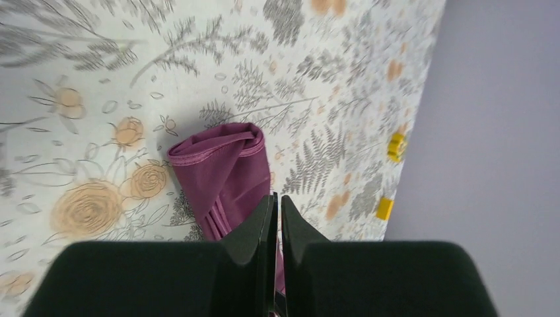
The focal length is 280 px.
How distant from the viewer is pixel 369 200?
61.6 cm

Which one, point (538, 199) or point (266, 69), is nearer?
point (266, 69)

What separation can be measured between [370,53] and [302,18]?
176mm

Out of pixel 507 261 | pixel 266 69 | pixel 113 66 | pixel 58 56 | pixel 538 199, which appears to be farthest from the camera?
pixel 507 261

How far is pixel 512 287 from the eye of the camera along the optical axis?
2.310ft

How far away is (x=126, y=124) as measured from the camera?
0.183m

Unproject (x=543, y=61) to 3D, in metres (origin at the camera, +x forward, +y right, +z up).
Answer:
(0.602, 0.560, 0.213)

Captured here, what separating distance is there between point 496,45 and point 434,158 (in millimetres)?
295

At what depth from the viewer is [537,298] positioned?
676 mm

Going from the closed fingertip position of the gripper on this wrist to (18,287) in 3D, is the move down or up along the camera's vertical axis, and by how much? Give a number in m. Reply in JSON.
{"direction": "down", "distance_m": 0.054}

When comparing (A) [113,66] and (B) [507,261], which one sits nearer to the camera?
(A) [113,66]

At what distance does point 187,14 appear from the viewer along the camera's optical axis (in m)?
0.193

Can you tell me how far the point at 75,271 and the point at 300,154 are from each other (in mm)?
325

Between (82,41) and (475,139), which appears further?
(475,139)

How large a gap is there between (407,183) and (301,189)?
0.552 m

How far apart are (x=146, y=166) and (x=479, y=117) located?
76.3 centimetres

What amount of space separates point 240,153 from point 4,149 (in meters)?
0.135

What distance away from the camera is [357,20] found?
368 mm

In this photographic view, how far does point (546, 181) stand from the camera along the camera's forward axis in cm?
63.0

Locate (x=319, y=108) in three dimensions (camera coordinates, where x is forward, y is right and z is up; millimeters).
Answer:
(357, 48, 66)

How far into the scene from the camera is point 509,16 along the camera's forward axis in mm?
624

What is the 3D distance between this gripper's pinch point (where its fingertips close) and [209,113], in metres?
0.115

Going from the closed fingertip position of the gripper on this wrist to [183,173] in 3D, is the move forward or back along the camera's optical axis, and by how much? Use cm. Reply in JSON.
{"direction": "forward", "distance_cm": 5.5}

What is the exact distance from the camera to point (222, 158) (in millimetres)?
215

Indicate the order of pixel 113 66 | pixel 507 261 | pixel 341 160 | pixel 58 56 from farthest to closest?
pixel 507 261, pixel 341 160, pixel 113 66, pixel 58 56

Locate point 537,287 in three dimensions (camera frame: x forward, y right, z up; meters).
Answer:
(0.673, 0.613, -0.301)

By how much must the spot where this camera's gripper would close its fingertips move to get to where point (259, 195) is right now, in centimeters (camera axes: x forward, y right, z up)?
(12.2, -1.9, -1.3)
